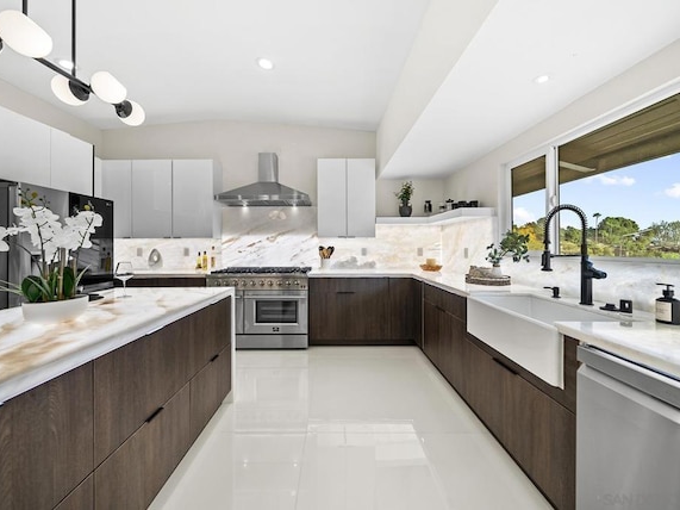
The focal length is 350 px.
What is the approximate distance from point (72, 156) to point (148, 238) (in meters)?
1.40

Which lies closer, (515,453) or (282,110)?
(515,453)

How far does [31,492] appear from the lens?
33.9 inches

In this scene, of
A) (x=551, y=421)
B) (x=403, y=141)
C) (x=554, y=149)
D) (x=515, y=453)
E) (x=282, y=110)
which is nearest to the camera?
(x=551, y=421)

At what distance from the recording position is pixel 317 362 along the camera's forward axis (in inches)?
138

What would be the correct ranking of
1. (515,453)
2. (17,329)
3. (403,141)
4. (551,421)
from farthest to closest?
(403,141) > (515,453) > (551,421) > (17,329)

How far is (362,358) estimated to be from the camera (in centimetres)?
366

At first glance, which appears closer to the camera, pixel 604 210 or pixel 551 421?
pixel 551 421

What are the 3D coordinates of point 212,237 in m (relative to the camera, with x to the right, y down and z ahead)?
(-1.58, -0.21, 4.31)

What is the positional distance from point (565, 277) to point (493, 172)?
4.66 feet

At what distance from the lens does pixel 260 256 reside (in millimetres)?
4690

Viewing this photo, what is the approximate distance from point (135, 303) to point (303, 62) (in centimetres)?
247

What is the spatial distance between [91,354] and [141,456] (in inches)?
23.0

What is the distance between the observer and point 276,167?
4.57 m

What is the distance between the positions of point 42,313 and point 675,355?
6.58 feet

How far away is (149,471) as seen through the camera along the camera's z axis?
1450 millimetres

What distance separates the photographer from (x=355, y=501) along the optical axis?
5.27 feet

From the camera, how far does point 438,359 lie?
10.3ft

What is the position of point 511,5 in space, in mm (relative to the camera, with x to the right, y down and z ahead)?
(648, -943, 1324)

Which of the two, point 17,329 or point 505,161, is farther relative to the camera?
point 505,161

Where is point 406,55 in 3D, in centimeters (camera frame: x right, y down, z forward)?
(56, -167, 292)

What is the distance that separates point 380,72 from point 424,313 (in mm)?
2403

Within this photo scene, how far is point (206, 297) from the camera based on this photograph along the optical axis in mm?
2052
